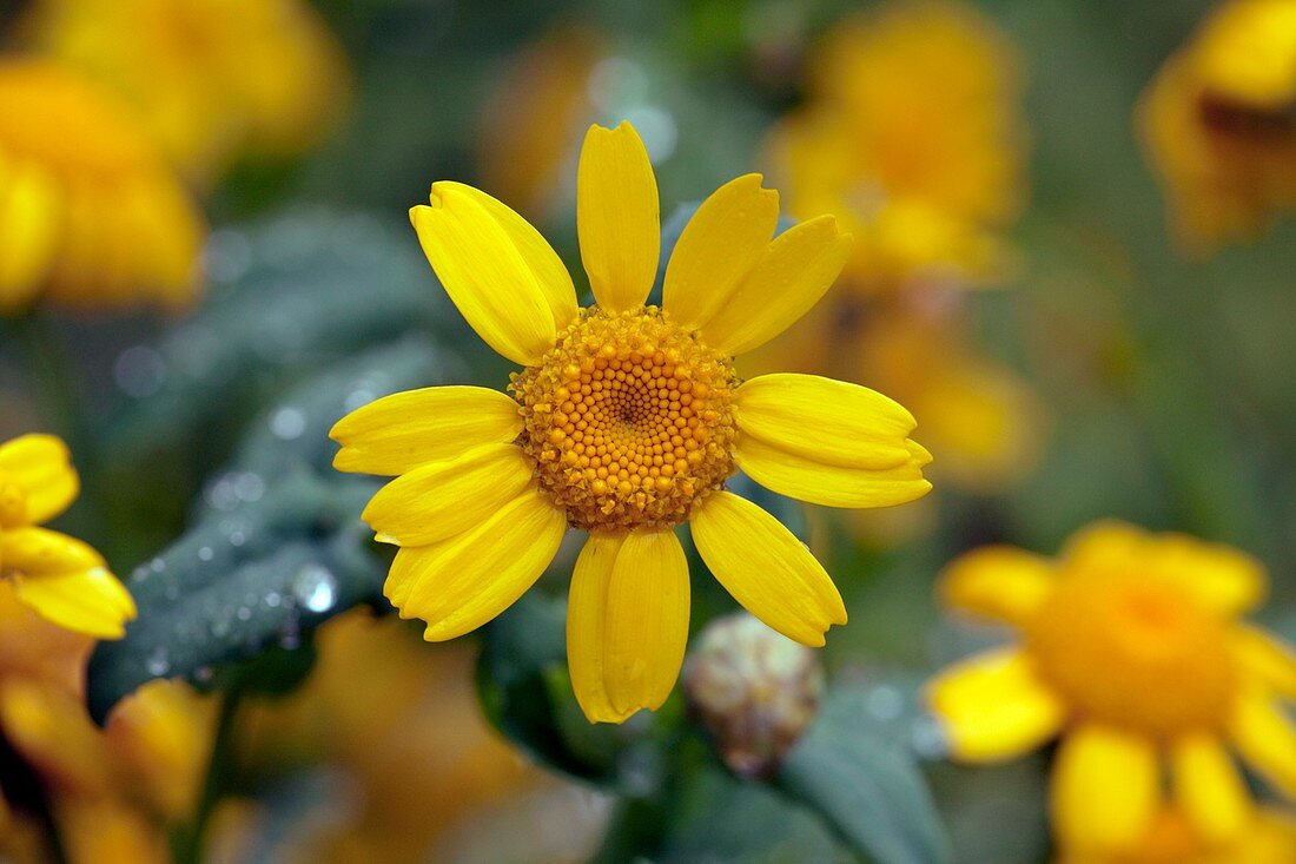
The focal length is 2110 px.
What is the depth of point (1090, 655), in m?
0.199
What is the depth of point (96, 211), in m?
0.238
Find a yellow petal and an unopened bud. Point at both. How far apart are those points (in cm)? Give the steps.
Yellow petal: at (832, 477), depth ≈ 14.9 cm
Unopened bud: at (752, 692), depth ≈ 16.4 cm
Difference in the image plane ≈ 1.8 cm
Depth difference = 16.4 - 14.9 = 1.5 cm
Total distance = √(difference in the image plane² + depth difference²) = √(1.8² + 1.5²) = 2.3 cm
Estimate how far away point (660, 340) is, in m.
0.154
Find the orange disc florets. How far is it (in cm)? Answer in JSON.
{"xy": [629, 421], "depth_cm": 15.6}
